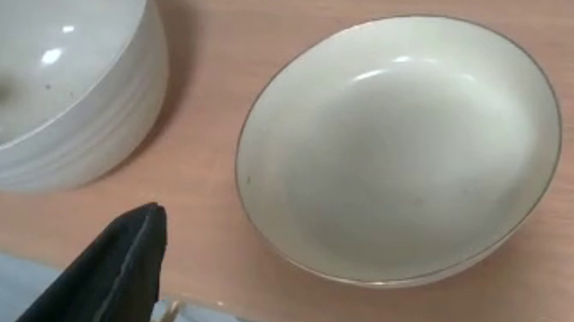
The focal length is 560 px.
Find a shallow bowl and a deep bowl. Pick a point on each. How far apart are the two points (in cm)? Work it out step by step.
Shallow bowl: at (398, 148), depth: about 29.5 cm
Deep bowl: at (26, 69), depth: about 34.4 cm
Gap in the image plane: about 23.2 cm
Depth gap = 34.4 - 29.5 = 4.9 cm
Straight-line distance = sqrt(gap in the image plane^2 + depth gap^2) = sqrt(23.2^2 + 4.9^2) = 23.7 cm
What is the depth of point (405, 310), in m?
0.247
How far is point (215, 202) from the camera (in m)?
0.303
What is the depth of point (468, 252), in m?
0.251
